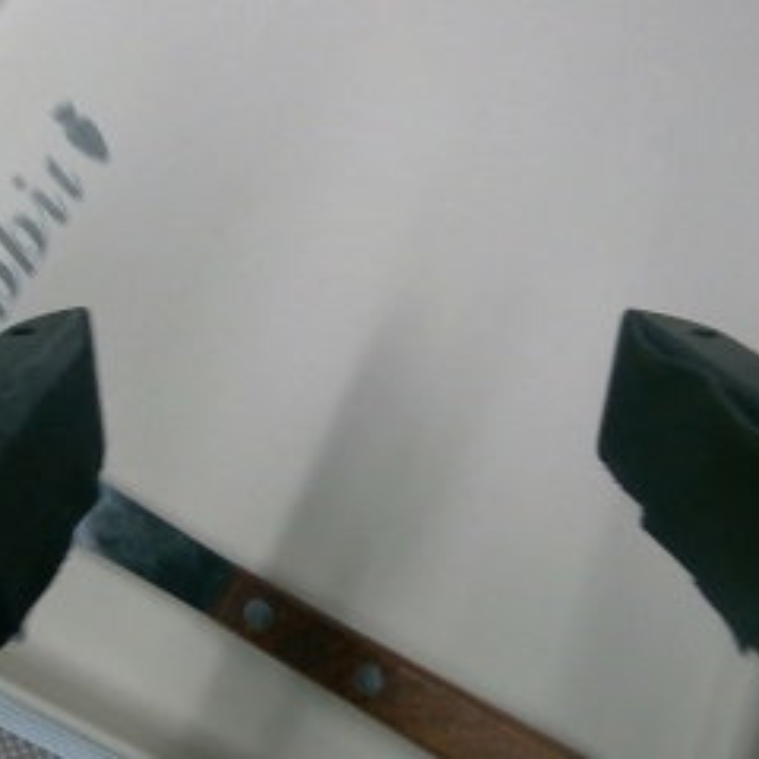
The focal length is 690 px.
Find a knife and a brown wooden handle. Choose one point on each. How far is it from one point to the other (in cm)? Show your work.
Knife: at (422, 703), depth ≈ 15.5 cm
Brown wooden handle: at (456, 725), depth ≈ 15.4 cm
Difference across the image ≈ 0.9 cm
Depth difference = 15.5 - 15.4 = 0.1 cm
Straight-line distance = sqrt(difference across the image^2 + depth difference^2) = sqrt(0.9^2 + 0.1^2) = 0.9 cm
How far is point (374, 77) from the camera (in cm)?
19.3
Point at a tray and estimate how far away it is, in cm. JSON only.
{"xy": [355, 197], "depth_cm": 18.4}
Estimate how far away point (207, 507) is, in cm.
16.4
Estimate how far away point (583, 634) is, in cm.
16.1
